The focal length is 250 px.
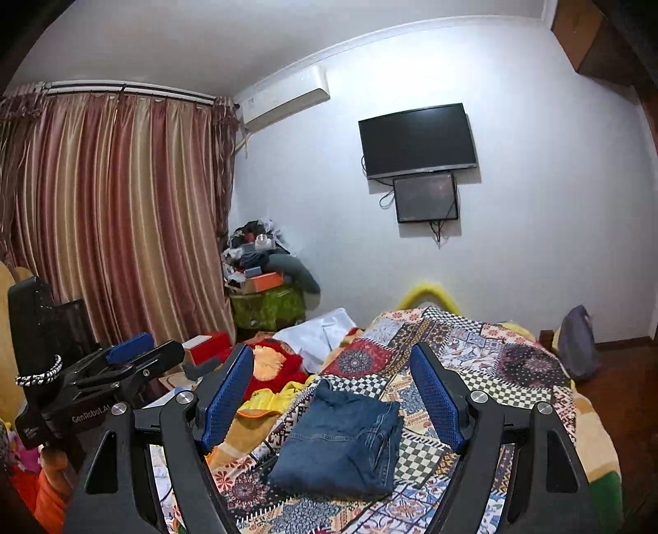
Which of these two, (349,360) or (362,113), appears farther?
(362,113)

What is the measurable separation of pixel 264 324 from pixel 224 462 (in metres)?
1.398

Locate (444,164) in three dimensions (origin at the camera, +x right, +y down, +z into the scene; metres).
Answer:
(0.689, -0.687, 1.324)

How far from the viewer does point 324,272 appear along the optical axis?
200.7 cm

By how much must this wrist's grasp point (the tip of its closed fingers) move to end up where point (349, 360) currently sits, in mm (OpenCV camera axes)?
(58, 245, 682)

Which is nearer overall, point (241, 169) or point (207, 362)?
point (207, 362)

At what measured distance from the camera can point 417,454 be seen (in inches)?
14.91

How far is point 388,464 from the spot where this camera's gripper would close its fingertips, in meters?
0.361

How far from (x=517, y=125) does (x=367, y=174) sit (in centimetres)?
111.2

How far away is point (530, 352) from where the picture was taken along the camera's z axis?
588 millimetres

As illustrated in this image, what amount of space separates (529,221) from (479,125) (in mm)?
683

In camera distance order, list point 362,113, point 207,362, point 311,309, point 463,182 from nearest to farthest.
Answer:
point 207,362 < point 463,182 < point 362,113 < point 311,309

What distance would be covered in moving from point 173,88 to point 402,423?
2.698 meters

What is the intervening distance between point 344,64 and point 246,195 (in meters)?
1.498

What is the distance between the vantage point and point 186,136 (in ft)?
5.509

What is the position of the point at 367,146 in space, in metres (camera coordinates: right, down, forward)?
(0.241, -0.876, 1.530)

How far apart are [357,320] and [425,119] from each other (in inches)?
60.76

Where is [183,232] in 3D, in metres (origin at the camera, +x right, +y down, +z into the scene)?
(-1.163, -0.343, 1.720)

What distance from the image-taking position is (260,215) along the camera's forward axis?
2.197m

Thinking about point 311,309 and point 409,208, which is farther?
point 311,309

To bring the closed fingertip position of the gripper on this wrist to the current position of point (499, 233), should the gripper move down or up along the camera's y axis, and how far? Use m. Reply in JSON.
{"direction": "up", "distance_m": 0.302}

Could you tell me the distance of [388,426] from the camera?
0.397 meters

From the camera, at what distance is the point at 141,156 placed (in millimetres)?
1340

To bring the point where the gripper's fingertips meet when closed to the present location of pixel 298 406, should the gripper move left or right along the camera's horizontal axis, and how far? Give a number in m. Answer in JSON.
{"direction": "left", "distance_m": 0.084}

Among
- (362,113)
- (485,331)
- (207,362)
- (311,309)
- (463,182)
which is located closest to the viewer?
(485,331)

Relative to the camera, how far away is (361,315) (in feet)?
6.360

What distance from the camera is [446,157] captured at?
130.7cm
